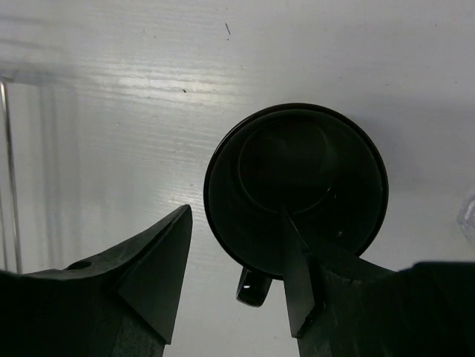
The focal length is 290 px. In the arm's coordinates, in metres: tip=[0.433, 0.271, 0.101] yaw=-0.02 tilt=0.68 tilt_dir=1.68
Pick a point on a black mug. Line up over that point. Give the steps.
Black mug: at (297, 187)
Spot straight below the gripper: (248, 180)
Gap right in the picture ≈ 0.038 m
Gap up in the picture ≈ -0.005 m
Picture right, in the arm's axes = (cos(yaw), sin(yaw)) = (cos(-0.02), sin(-0.02)) = (1.000, -0.020)
Picture up, in the arm's axes = (-sin(yaw), cos(yaw)) = (0.020, 1.000)
Move = gap right × picture right + gap up × picture up = 0.038 × (1.000, -0.020) + (-0.005) × (0.020, 1.000) = (0.038, -0.006) m
New position = tip + move = (0.433, 0.271) + (0.038, -0.006) = (0.471, 0.265) m
Length of the move = √(0.038² + (-0.006)²) = 0.038 m
Lined up before the move (within 0.02 m)? 0.038 ≥ 0.02, so no
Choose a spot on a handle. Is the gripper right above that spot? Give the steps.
Handle: at (252, 286)
Spot straight below the gripper: (248, 180)
Gap right in the picture ≈ 0.009 m
Gap up in the picture ≈ -0.049 m
Picture right, in the arm's axes = (cos(yaw), sin(yaw)) = (cos(-0.02), sin(-0.02)) = (1.000, -0.020)
Picture up, in the arm's axes = (-sin(yaw), cos(yaw)) = (0.020, 1.000)
Move = gap right × picture right + gap up × picture up = 0.009 × (1.000, -0.020) + (-0.049) × (0.020, 1.000) = (0.008, -0.049) m
New position = tip + move = (0.433, 0.271) + (0.008, -0.049) = (0.441, 0.222) m
Length of the move = √(0.008² + (-0.049)²) = 0.050 m
Lined up (within 0.02 m)? 0.050 ≥ 0.02, so no
